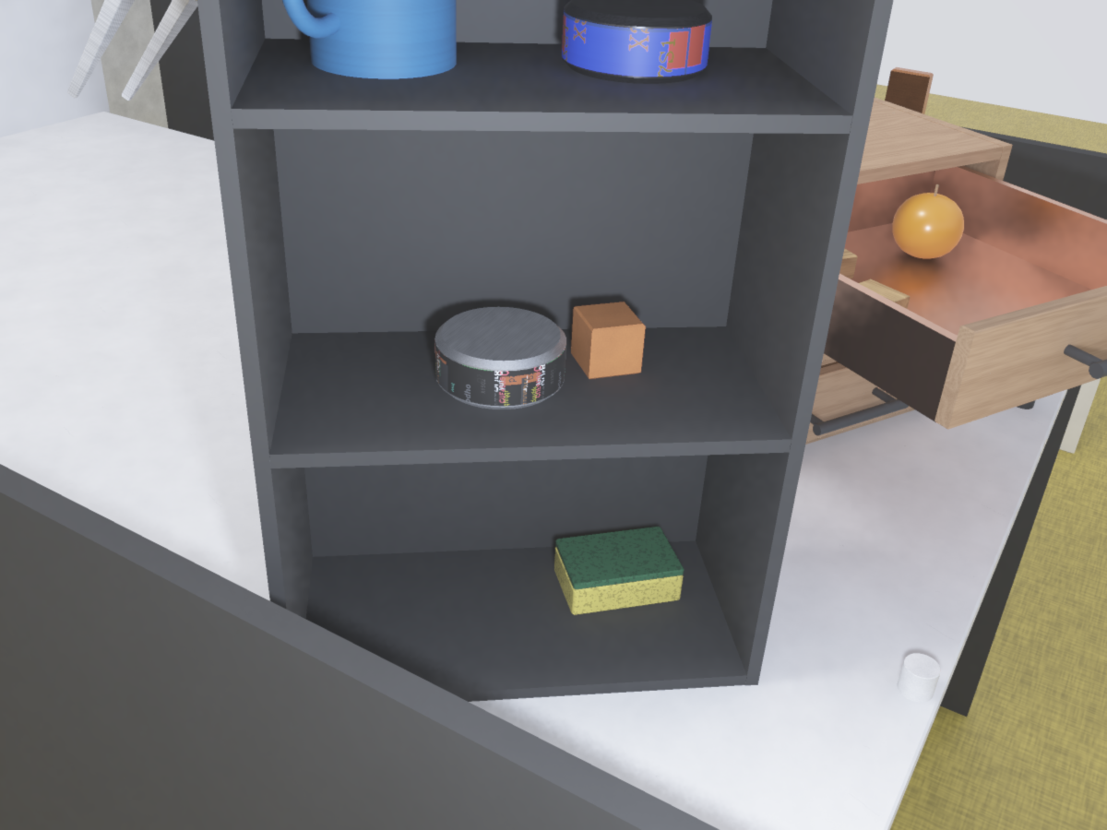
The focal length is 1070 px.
Estimate the distance between the camera and the can @ (500, 358). Answer in millimeters. Reply in plain English.
Answer: 660 mm.
which of the cube @ (607, 339) and the sponge @ (617, 570) does the camera see from farther away
Reply in plain English.
Answer: The more distant is the sponge.
depth of the point at (1013, 195)
Answer in millimeters. Reply in plain English.
Answer: It's about 975 mm away.
Based on this photo, what's the distance between the cube @ (607, 339) and the can @ (500, 358), in millimeters? Reply in plain English.
Answer: roughly 81 mm
Range to the point at (851, 431), in millimeters? Reply in plain English.
Answer: Looks like 1078 mm.
Estimate the camera's range to the point at (1031, 630). Answer in millimeters. Reply in plain English.
Answer: Its depth is about 1851 mm.
500 mm — is the point at (179, 398) closer than that to the camera? True or false?
Answer: False.
Depth reading at the point at (784, 585), in millimeters? Reply in plain English.
Answer: I'd estimate 866 mm.
